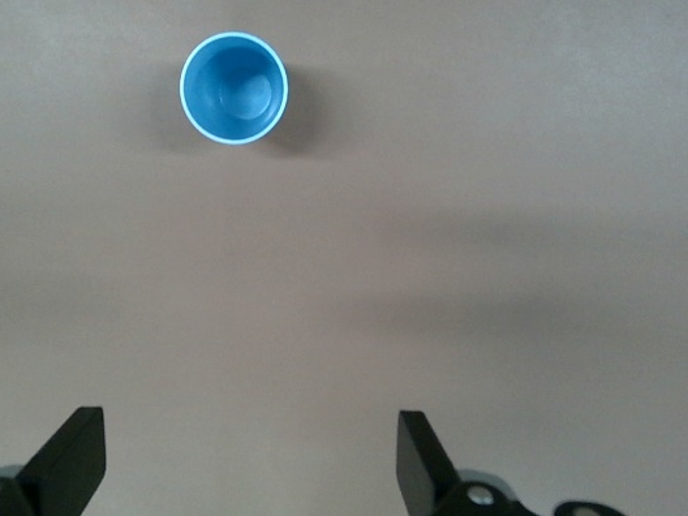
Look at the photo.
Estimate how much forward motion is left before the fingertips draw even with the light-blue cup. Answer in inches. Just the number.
12.5
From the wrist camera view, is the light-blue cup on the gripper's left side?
yes
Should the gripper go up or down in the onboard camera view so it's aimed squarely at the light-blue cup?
up
